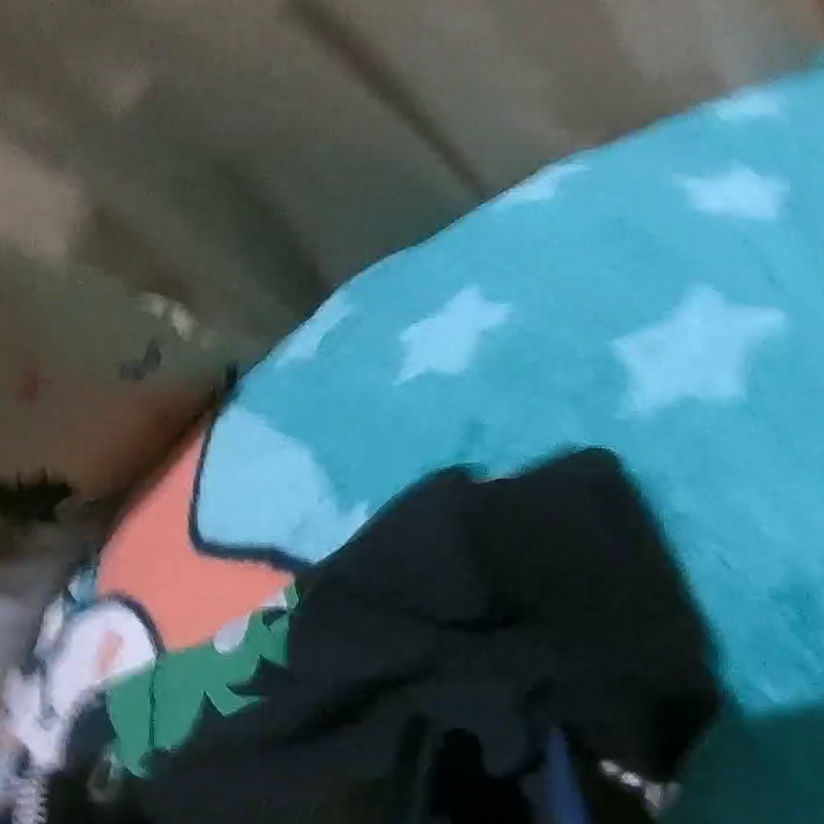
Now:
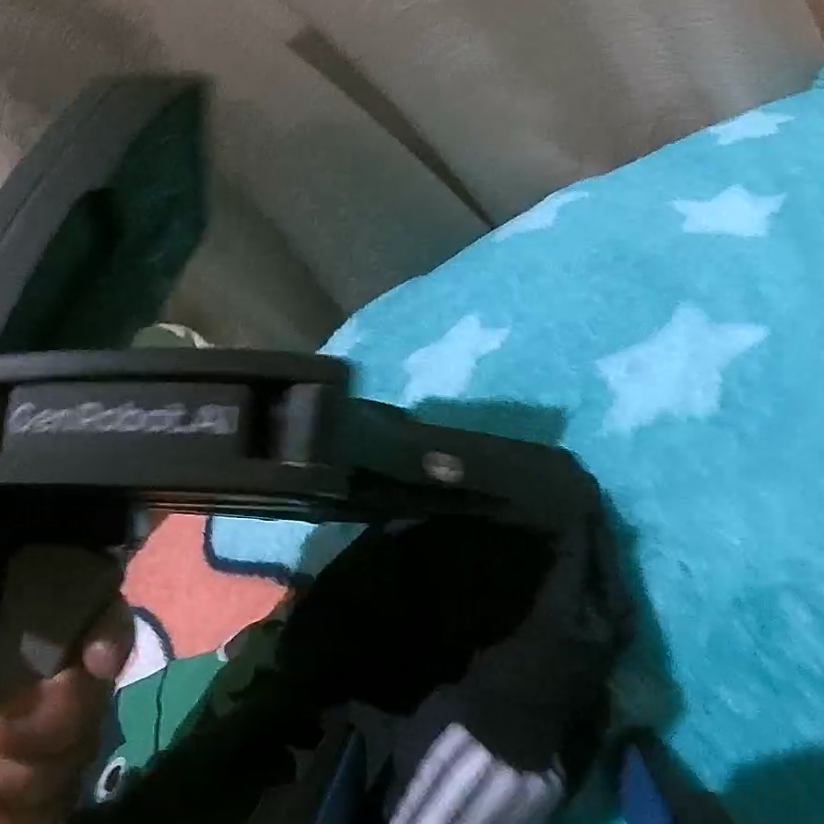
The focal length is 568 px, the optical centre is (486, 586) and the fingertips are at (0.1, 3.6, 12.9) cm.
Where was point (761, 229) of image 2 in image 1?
[772, 213]
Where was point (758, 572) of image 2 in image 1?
[794, 565]
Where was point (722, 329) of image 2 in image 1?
[738, 313]
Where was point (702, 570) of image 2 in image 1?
[739, 563]
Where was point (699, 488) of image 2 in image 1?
[728, 477]
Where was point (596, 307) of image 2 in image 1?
[605, 284]
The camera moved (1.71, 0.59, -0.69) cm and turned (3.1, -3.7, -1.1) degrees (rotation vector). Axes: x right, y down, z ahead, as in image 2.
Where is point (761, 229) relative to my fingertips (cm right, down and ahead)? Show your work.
Same point in image 1: (772, 213)
Lens distortion: too large to triangulate
Estimated depth ≈ 17.8 cm
Right of the camera ≈ 11.3 cm
Down from the camera ≈ -14.6 cm
Offset = (right, down, depth) − fingertips = (11.3, -14.6, 17.8) − (0.1, 3.6, 12.9) = (11.2, -18.2, 4.9) cm
Would the fingertips close on that exact spot? no
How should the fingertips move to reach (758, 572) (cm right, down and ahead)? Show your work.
Same point in image 1: (794, 565)
Lens distortion: too large to triangulate
Estimated depth ≈ 12.6 cm
Right of the camera ≈ 6.6 cm
Down from the camera ≈ -0.3 cm
Offset = (right, down, depth) − fingertips = (6.6, -0.3, 12.6) − (0.1, 3.6, 12.9) = (6.5, -3.9, -0.3) cm
Would the fingertips close on that exact spot? no
